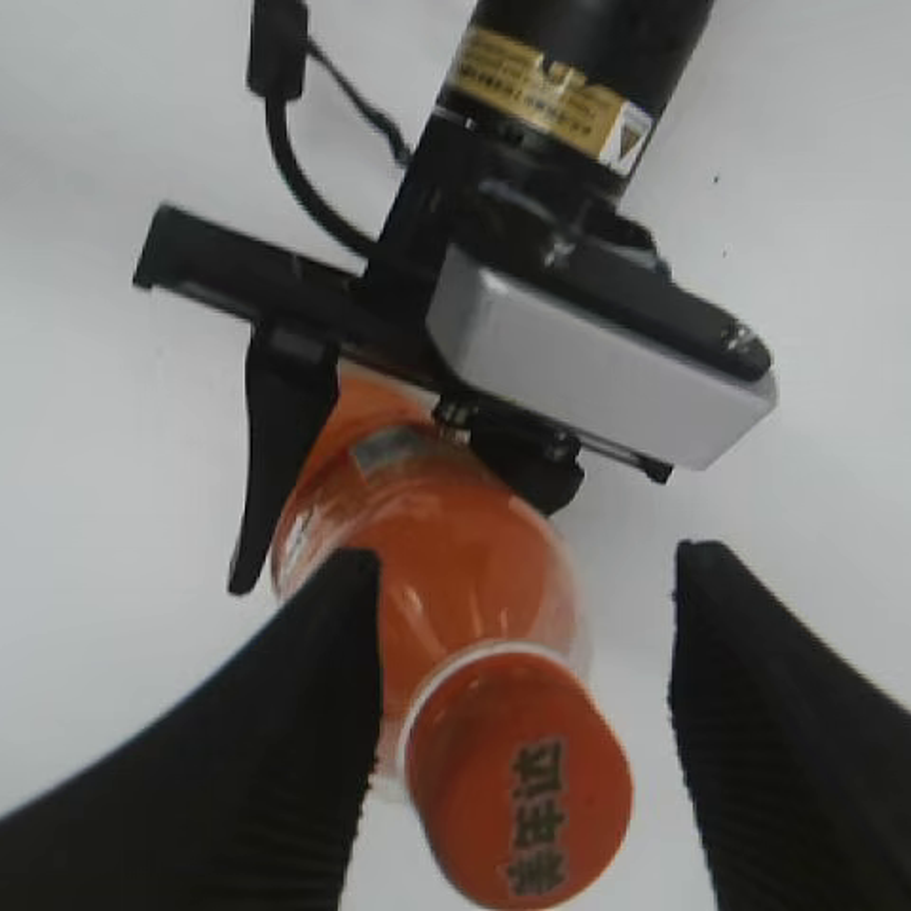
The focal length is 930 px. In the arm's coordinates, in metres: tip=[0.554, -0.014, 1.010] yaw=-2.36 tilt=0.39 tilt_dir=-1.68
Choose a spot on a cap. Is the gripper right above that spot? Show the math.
Cap: at (519, 777)
Spot straight below the gripper: (363, 424)
Offset right in the picture ≈ -0.006 m, ignoring height (the point only appears right of the landing spot because of the viewpoint)
Offset up in the picture ≈ -0.016 m
Picture right, in the arm's axes = (cos(yaw), sin(yaw)) = (cos(-2.36), sin(-2.36)) = (-0.710, -0.704)
Picture up, in the arm's axes = (-sin(yaw), cos(yaw)) = (0.704, -0.710)
Move = offset right × picture right + offset up × picture up = -0.006 × (-0.710, -0.704) + (-0.016) × (0.704, -0.710) = (-0.007, 0.016) m
Goal = tip + move = (0.554, -0.014) + (-0.007, 0.016) = (0.547, 0.002) m
Length of the move = √((-0.007)² + 0.016²) = 0.017 m
Lined up (within 0.02 m)? 0.017 < 0.02, so yes
